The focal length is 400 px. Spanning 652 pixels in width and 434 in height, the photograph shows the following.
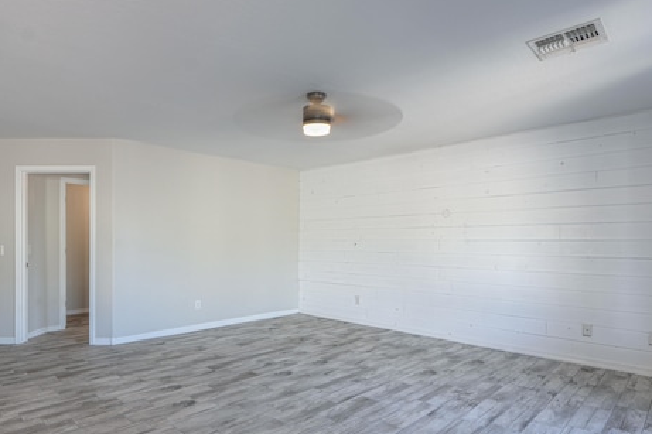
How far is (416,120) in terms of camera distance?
169 inches

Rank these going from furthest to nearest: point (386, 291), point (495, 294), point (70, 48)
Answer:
point (386, 291) → point (495, 294) → point (70, 48)

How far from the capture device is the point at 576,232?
446cm

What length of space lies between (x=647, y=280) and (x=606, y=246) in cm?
44

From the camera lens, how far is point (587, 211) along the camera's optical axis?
442cm

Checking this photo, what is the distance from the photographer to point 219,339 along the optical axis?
4.91 metres

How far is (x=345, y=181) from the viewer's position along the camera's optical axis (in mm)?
6513

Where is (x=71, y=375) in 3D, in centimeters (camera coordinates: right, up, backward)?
(-238, -148, -346)

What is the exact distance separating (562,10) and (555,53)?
54cm

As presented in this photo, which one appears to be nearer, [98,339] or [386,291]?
[98,339]

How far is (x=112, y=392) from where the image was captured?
3.10m

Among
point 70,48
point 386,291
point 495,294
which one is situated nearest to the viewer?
point 70,48

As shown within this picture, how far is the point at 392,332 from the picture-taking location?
18.4 feet

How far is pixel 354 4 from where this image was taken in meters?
2.25

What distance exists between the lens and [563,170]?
4570mm

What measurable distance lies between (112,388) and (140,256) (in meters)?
2.00

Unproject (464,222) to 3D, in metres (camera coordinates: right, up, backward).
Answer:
(1.70, -0.09, -5.24)

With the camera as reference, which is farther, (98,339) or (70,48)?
(98,339)

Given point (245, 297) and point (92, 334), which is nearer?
point (92, 334)

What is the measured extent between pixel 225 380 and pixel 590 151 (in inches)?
167

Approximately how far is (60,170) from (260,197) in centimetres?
281

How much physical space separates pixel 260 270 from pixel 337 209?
61.9 inches

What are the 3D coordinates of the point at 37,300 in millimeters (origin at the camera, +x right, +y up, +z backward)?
(-3836, -1105, -4945)
